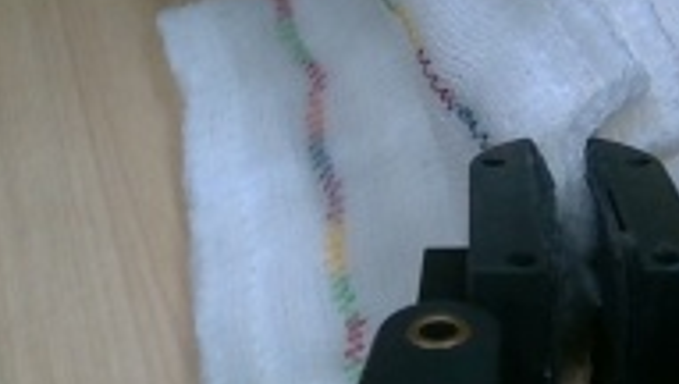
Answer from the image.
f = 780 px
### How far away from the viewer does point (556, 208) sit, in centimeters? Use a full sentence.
The distance from the camera to point (556, 208) is 10 centimetres.

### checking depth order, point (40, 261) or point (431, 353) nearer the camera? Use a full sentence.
Between point (40, 261) and point (431, 353), the one closer to the camera is point (431, 353).

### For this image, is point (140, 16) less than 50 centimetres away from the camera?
Yes.

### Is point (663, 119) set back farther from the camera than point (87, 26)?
No.

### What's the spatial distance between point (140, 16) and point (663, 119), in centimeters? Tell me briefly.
Straight-line distance, point (140, 16) to point (663, 119): 15 centimetres.

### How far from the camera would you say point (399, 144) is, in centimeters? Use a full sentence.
From the viewpoint of this photo, point (399, 144) is 18 centimetres away.

